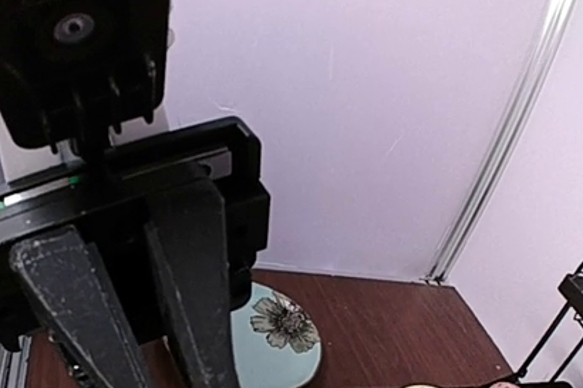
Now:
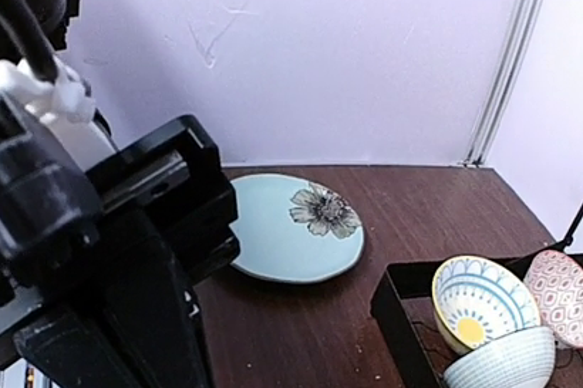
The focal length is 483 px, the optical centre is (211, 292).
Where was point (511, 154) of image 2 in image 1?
[474, 277]
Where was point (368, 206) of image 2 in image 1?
[328, 320]
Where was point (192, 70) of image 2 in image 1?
hidden
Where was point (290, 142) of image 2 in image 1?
hidden
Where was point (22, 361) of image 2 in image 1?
out of view
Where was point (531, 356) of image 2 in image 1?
out of view
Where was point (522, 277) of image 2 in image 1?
out of view
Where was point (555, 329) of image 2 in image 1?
out of view
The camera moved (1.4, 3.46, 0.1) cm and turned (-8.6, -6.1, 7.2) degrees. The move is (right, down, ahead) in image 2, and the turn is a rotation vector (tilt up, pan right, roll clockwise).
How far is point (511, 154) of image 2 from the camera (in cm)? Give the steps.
In image 1: (474, 277)
Lens distortion: too large to triangulate
Depth ≈ 70.6 cm
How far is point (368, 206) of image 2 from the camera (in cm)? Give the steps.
In image 1: (328, 320)
Lens distortion: too large to triangulate
Depth ≈ 62.6 cm
